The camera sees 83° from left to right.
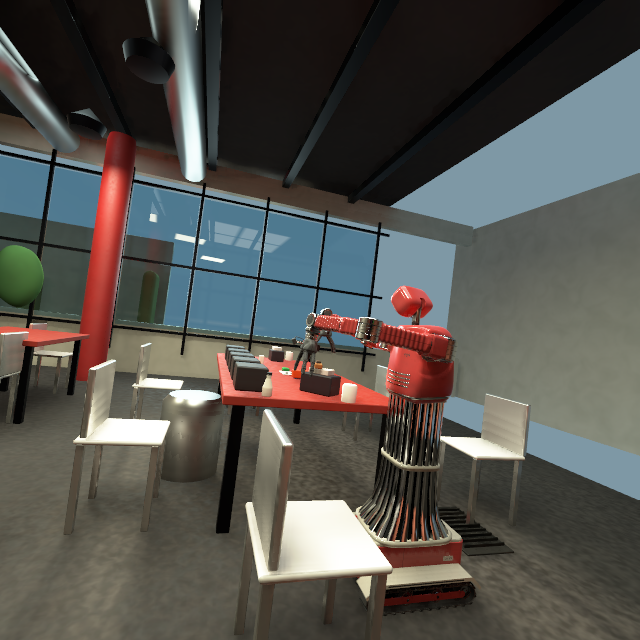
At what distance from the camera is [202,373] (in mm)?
6742

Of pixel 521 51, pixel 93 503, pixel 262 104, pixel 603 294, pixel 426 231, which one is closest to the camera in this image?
pixel 93 503

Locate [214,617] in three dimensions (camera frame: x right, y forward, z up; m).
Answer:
(-0.400, 1.368, -1.128)

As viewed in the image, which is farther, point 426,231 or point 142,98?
point 426,231

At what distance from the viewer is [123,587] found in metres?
1.46

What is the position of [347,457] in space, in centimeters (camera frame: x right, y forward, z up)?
(25.5, 334.0, -127.3)

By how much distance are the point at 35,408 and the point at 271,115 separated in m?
4.63

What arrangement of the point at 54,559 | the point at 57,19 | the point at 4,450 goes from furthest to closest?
the point at 57,19 > the point at 4,450 > the point at 54,559

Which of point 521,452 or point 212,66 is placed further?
point 212,66

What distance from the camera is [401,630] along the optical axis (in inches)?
55.70

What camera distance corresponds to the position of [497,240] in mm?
7820

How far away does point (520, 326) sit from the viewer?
6950 mm

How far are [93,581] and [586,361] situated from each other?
6.62 metres

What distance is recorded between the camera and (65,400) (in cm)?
408.7

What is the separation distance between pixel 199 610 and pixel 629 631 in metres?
1.83

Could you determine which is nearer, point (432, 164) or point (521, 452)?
point (521, 452)

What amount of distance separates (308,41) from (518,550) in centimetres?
470.6

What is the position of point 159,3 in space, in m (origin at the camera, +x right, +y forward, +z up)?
(-1.251, 2.811, 2.467)

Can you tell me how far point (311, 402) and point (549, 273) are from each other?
627.6cm

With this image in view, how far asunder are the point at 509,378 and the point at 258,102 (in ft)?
21.23

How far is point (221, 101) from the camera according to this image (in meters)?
4.94

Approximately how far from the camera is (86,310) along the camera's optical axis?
206.47 inches

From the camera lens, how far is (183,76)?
11.942 feet
